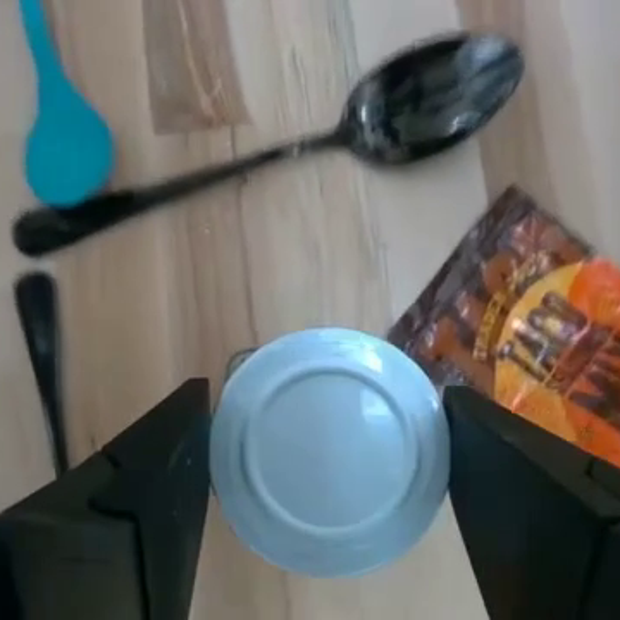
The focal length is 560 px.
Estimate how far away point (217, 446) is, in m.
0.098
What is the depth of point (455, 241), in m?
0.223
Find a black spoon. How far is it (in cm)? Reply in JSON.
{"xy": [297, 147], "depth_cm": 22.8}
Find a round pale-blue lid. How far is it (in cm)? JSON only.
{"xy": [326, 452], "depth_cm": 9.7}
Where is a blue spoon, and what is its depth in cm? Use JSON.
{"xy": [64, 128], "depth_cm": 22.5}
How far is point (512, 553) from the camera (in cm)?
7.7
